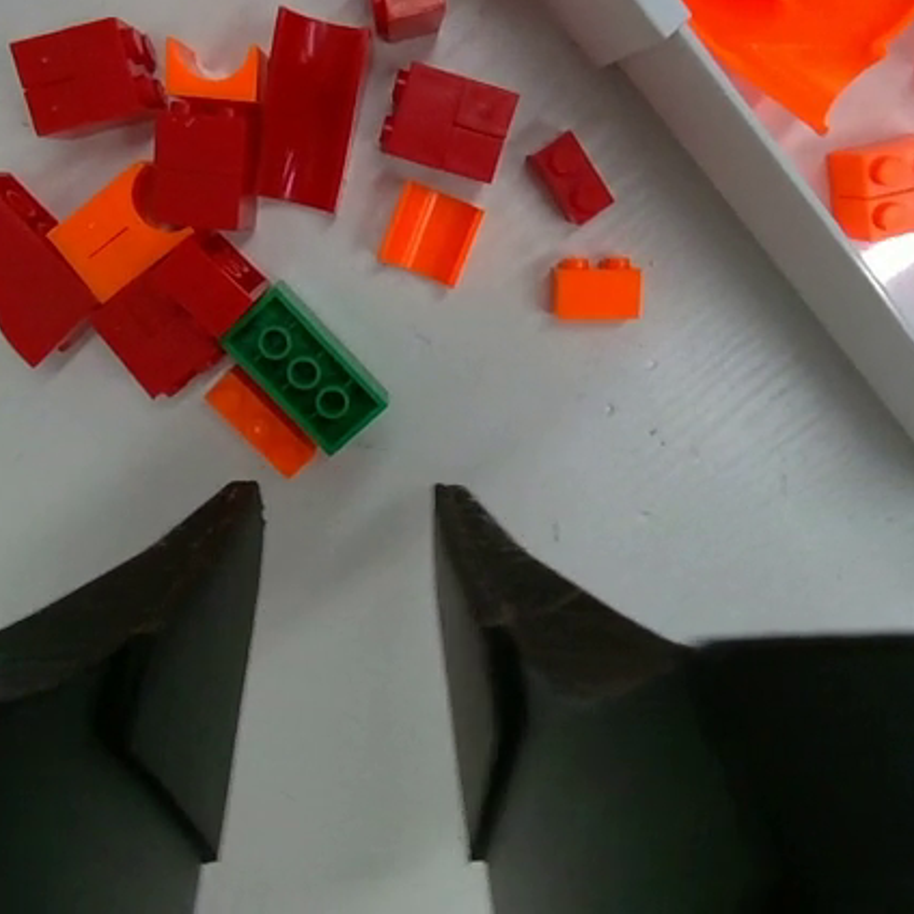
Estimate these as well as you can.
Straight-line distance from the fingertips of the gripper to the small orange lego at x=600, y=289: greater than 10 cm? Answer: Nope.
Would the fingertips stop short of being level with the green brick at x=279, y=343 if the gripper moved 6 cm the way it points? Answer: Nope.
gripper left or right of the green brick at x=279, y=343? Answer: Right.
